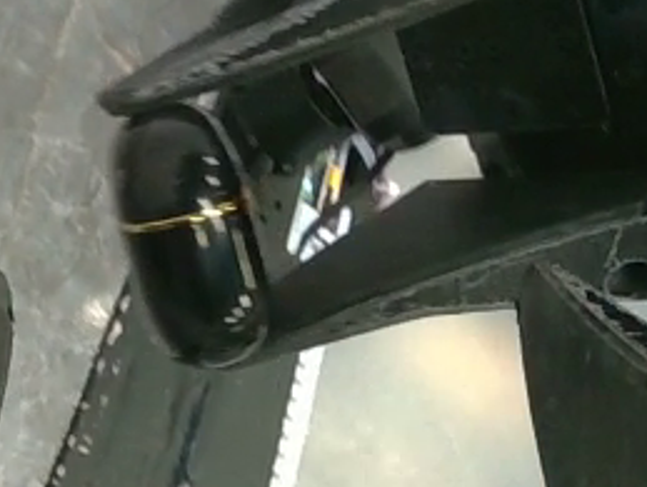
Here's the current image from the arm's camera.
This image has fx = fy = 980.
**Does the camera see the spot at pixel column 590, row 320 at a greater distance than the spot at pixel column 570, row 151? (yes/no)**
no

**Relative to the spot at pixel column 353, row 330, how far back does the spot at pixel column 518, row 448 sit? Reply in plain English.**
The gap is 49 cm.

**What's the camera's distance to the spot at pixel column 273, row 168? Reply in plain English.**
The camera is 57 cm from the spot at pixel column 273, row 168.

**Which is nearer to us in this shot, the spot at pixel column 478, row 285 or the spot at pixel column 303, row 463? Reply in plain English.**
I'd say the spot at pixel column 478, row 285.

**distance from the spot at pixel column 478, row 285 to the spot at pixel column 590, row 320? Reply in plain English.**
Close to 6 cm.

